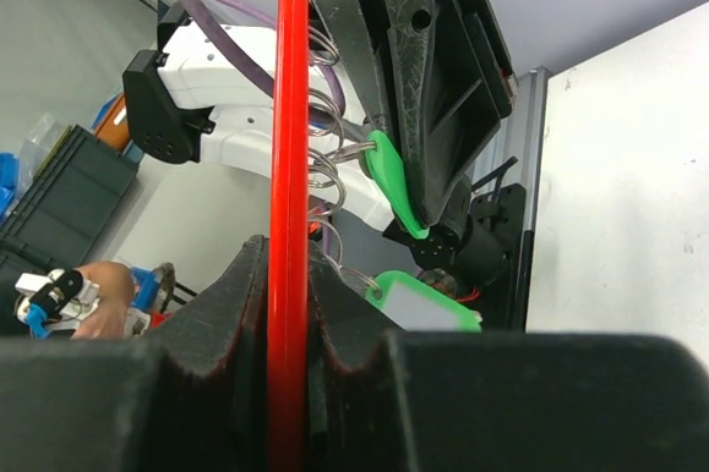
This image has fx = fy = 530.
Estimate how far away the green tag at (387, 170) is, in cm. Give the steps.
Real size ≈ 4.4 cm
Edges: (372, 132), (413, 236)
Size in pixels = √((413 − 372)² + (236 − 132)²) = 112 px
Distance from the camera = focal length × real size ÷ size in pixels = 530 × 4.4 ÷ 112 = 20.8 cm
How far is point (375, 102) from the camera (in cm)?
22.3
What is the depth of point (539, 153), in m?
0.612
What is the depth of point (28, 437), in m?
0.029
